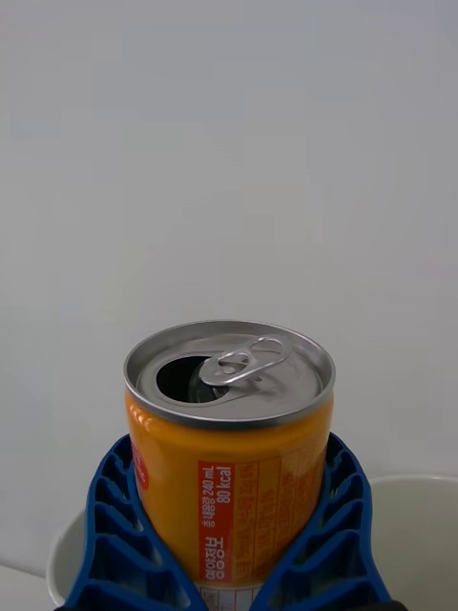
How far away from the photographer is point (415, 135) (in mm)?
285

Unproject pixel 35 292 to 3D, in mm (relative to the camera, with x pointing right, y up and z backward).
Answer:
(-244, 17, -472)

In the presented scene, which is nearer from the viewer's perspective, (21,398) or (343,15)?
(343,15)

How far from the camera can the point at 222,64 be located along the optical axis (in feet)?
1.085

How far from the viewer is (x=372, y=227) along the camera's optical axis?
30.8cm

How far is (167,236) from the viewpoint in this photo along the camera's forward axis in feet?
1.262

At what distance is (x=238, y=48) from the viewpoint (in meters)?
0.324

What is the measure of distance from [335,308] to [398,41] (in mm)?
212

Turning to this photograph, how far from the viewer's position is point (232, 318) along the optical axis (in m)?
0.375

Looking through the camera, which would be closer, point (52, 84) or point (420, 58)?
point (420, 58)

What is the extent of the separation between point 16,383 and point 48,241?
0.711 ft

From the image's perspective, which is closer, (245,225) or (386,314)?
(386,314)

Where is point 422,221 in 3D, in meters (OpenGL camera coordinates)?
(0.154, 0.067, -0.294)

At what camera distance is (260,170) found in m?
0.335

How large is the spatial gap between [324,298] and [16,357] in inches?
16.66

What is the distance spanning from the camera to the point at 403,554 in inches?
13.05

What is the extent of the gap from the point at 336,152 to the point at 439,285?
0.450 ft

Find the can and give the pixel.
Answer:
[229,458]
